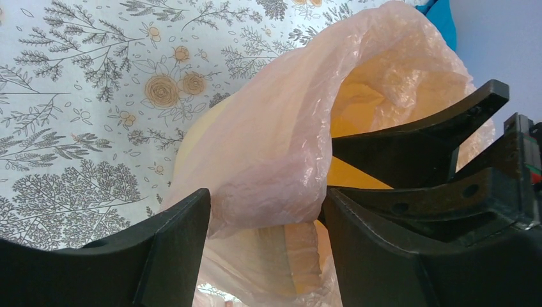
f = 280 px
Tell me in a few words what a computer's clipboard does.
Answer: Temporarily holds copied or cut data
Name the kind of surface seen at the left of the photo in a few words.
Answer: White surface with a floral print
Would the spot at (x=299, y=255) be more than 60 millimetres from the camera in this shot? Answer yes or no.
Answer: yes
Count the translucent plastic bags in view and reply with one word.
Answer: One
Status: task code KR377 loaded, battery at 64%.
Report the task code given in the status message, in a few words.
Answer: KR377
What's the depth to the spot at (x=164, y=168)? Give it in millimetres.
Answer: 328 millimetres
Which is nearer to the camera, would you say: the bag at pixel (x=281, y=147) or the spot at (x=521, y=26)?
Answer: the bag at pixel (x=281, y=147)
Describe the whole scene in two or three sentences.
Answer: A thin, translucent, pale pinkish plastic bag lies open on a white surface printed with flowers and leafy sprigs. Something yellow-orange shows inside it, and black gripper parts reach in from the right and bottom edges. A bit of bright blue is visible in the top right corner.
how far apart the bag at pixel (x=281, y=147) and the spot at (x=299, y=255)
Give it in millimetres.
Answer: 51 millimetres
